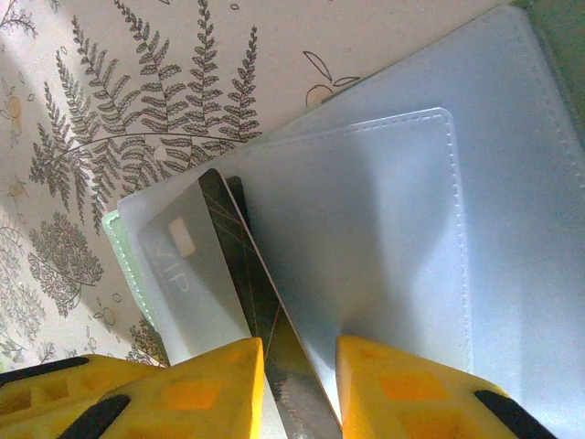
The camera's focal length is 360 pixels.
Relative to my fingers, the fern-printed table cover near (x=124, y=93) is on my left.
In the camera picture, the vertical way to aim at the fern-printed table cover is up.
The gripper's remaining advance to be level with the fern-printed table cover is 77 mm.
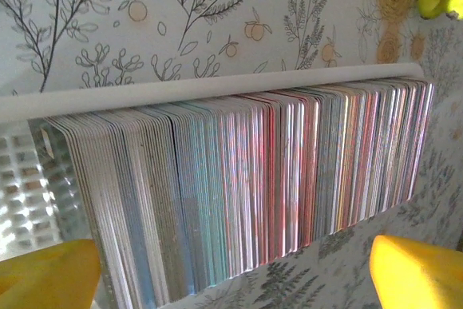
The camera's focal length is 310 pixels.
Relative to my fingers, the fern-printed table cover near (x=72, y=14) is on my left.
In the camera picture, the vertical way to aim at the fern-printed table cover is up.
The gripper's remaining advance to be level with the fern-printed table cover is 74 mm.
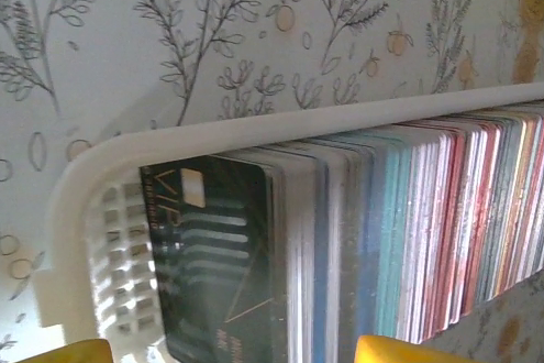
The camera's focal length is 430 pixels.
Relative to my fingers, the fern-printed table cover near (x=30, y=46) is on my left.
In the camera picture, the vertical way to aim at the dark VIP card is up.
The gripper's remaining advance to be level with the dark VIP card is 38 mm.
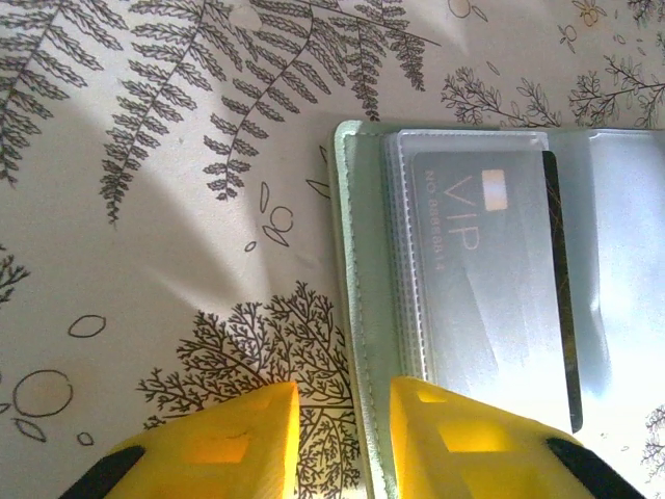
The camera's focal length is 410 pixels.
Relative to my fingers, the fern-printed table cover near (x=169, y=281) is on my left.
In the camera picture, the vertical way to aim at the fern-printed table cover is up.
